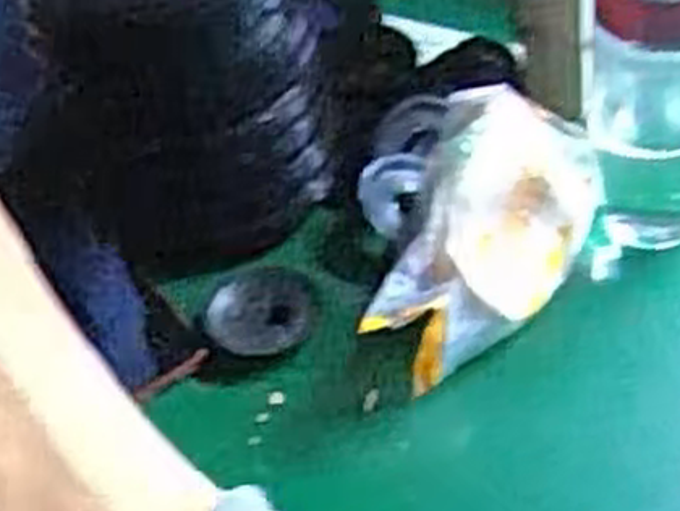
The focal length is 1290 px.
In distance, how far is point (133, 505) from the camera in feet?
0.805

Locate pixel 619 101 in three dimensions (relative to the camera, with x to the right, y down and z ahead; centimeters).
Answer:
(14.8, -8.2, 67.4)

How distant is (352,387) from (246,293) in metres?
0.081

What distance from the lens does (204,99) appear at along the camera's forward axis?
2.144 feet

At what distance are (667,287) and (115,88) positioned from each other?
307 millimetres

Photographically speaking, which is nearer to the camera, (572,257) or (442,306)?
(442,306)

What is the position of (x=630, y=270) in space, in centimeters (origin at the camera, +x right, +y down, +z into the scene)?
(16.0, 0.9, 70.1)

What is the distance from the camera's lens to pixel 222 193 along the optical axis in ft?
2.262

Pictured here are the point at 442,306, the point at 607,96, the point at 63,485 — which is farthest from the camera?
the point at 607,96

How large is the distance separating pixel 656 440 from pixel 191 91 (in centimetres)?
28.6

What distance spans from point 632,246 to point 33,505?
20.52 inches

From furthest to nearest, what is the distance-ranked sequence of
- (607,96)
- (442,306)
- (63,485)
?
1. (607,96)
2. (442,306)
3. (63,485)

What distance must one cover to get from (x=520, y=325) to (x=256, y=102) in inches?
6.94

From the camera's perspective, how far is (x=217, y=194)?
27.13 inches

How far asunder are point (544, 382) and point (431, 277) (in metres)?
0.079

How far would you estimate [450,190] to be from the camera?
0.663 meters

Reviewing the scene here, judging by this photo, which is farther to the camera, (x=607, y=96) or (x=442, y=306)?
(x=607, y=96)

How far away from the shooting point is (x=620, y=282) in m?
0.698

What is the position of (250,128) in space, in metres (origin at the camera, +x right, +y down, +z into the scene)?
(-0.046, -0.066, 0.671)

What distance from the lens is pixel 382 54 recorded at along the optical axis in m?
0.855

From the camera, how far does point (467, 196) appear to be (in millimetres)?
653

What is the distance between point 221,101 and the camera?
0.656 m
